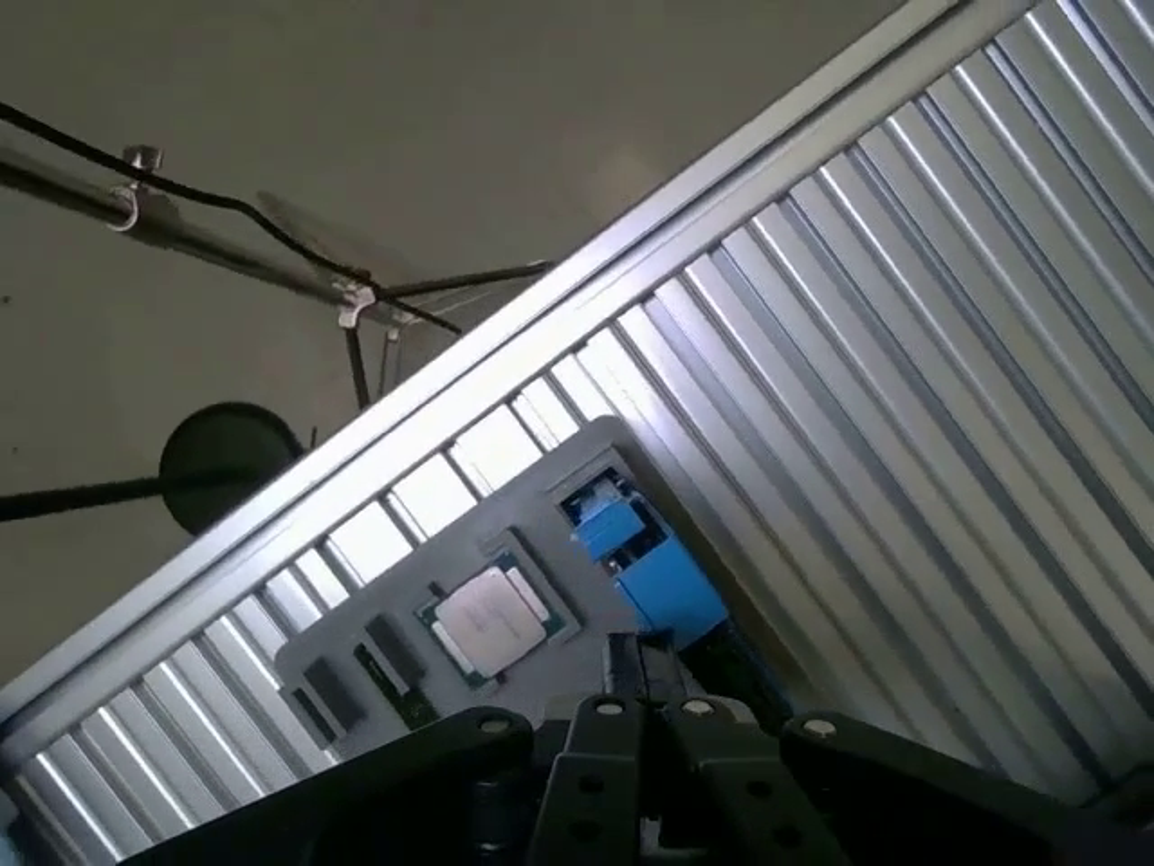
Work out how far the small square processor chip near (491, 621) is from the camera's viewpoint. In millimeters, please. Around 327 millimeters.
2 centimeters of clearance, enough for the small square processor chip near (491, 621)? No.
